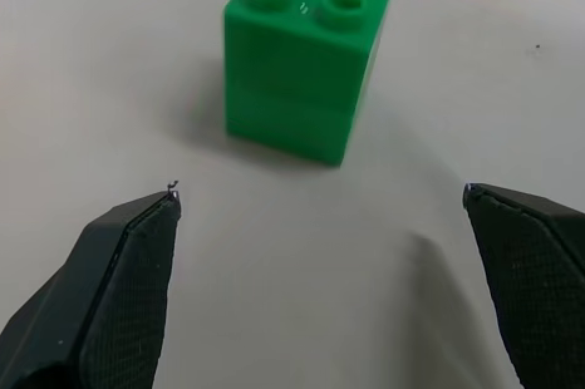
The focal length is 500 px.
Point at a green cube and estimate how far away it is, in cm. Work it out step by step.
Pixel: (309, 45)
Edges: (224, 23), (369, 65)
Apparent size = √((369 − 224)² + (65 − 23)²) = 151 px
Actual size ≈ 3.1 cm
Depth = focal length × actual size / apparent size = 500 × 3.1 / 151 = 10.3 cm
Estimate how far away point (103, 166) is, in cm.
11.8
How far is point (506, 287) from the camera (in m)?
0.085
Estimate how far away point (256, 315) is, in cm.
9.7
